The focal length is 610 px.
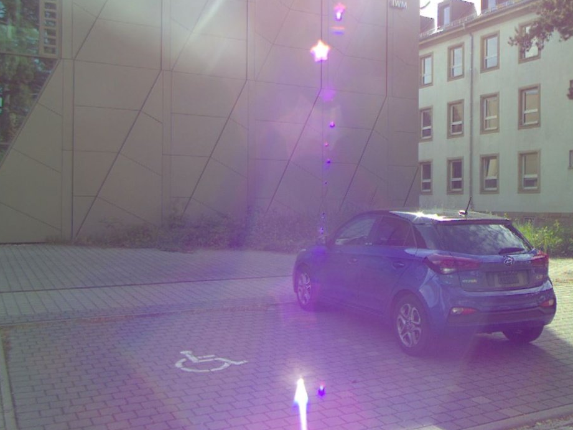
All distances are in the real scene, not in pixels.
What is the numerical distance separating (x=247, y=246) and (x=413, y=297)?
10.1m

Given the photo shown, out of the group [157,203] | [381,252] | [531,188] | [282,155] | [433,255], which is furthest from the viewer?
[531,188]

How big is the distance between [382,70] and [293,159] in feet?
16.2

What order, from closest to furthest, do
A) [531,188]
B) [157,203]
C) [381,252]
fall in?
1. [381,252]
2. [157,203]
3. [531,188]

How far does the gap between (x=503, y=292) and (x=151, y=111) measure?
14035 millimetres

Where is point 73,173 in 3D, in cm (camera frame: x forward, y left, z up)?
(1743, 590, 112)

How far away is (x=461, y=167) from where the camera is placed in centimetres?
3716

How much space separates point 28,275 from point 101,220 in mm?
6815

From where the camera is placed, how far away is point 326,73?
20957mm

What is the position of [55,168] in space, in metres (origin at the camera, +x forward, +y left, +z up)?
(17.18, 6.31, 1.24)

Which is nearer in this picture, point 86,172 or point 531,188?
point 86,172

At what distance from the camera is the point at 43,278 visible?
10593 millimetres

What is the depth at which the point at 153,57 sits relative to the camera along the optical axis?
59.9 ft

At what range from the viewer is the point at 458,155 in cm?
3733

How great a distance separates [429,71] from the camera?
39.8 meters

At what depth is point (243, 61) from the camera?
19593 mm

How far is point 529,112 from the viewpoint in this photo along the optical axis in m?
33.9

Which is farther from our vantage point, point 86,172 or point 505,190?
point 505,190

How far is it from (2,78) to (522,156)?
32.3 m

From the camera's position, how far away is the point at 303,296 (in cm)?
901

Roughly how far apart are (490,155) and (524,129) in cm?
453

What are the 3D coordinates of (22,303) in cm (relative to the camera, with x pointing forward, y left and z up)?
(853, 354, -114)

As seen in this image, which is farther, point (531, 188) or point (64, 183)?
point (531, 188)
